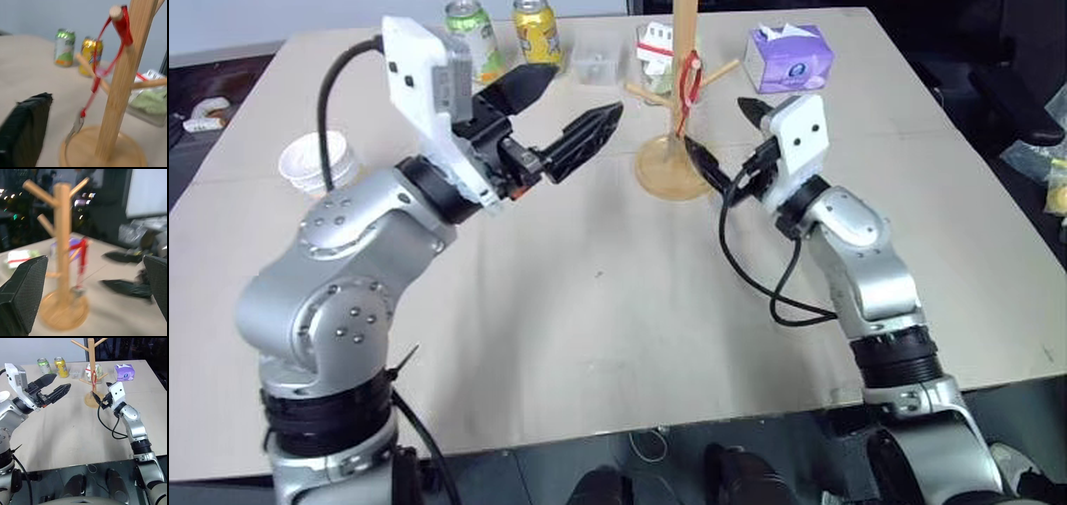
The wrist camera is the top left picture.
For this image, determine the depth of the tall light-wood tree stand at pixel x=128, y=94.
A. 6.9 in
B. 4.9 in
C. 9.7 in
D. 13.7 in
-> A
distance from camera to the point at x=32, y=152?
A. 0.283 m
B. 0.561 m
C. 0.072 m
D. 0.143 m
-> C
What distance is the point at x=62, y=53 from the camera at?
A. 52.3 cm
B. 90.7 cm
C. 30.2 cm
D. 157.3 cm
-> A
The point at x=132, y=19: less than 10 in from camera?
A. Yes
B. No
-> A
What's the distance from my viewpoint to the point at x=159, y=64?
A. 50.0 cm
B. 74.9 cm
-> B
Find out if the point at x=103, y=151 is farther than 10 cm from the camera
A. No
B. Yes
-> B
